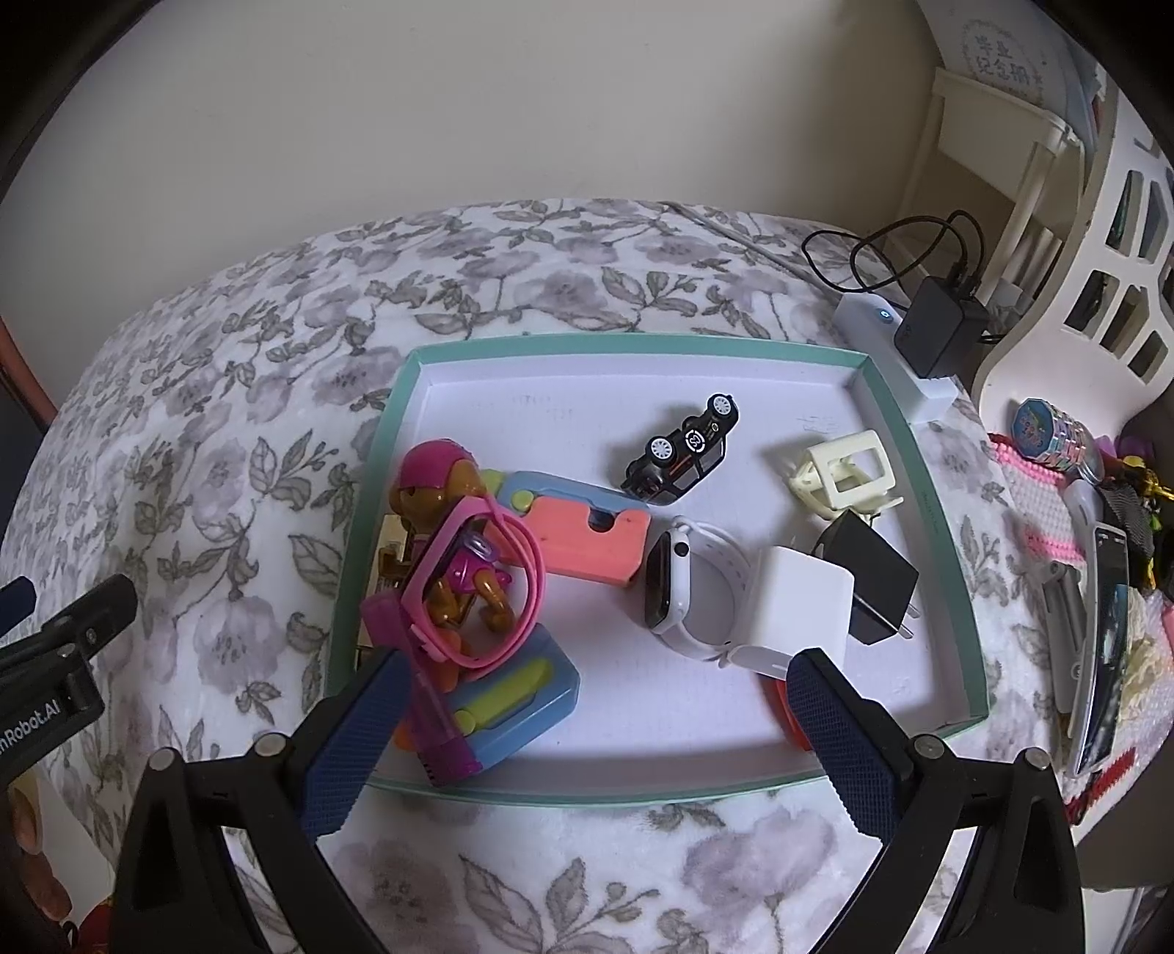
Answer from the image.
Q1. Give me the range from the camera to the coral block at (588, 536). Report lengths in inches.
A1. I'd say 8 in.

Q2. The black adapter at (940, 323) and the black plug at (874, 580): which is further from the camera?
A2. The more distant is the black adapter.

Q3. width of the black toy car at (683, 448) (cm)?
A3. Around 3 cm across.

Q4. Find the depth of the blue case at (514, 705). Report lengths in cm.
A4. 16 cm, roughly.

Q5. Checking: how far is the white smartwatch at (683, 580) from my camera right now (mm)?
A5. 167 mm.

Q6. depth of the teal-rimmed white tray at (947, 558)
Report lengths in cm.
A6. Close to 18 cm.

